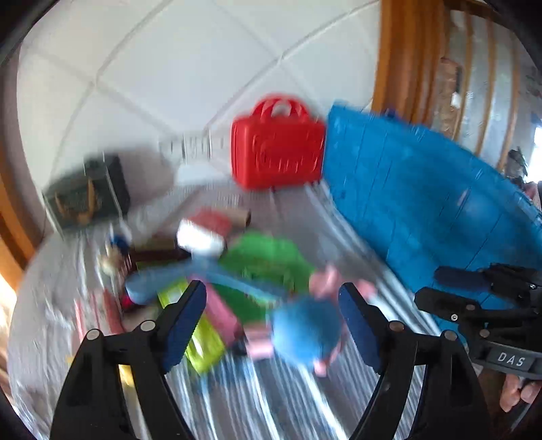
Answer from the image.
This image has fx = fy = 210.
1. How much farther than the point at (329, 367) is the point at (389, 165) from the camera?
Close to 44 mm.
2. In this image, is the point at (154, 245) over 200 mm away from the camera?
Yes.
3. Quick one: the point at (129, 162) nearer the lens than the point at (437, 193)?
No.
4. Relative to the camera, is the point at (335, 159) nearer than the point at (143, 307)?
No.
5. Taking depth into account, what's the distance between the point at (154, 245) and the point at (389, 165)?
About 442 mm.
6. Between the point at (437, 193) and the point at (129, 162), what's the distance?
Around 737 mm, point to point.
